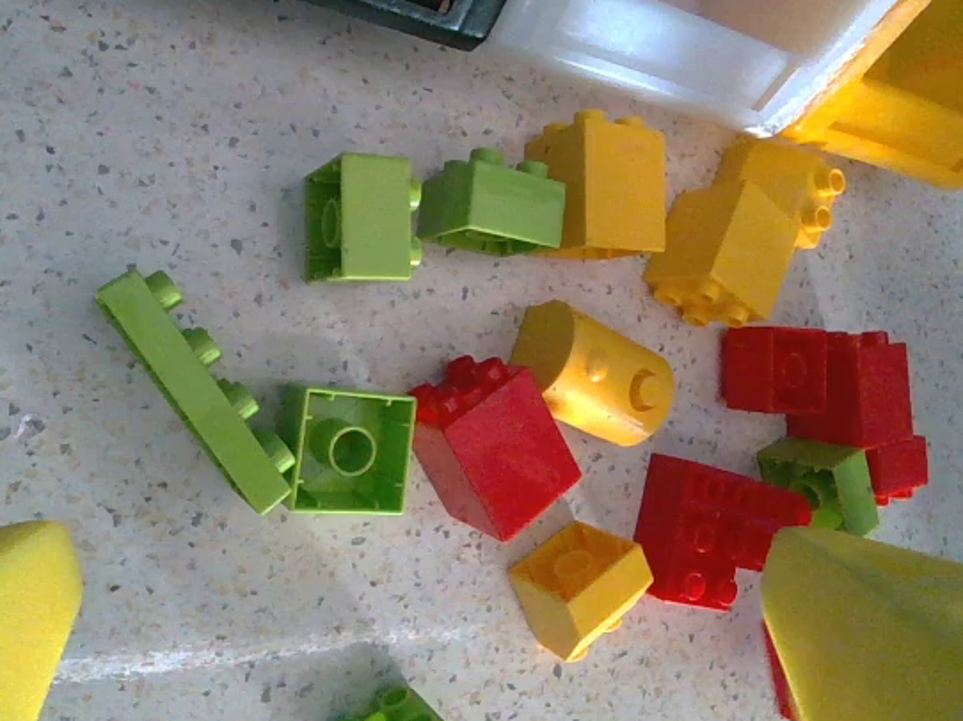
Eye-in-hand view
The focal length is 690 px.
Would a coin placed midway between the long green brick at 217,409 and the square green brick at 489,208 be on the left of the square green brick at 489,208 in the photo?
yes
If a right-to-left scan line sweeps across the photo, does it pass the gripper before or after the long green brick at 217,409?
before
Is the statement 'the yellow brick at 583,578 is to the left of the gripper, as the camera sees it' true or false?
false
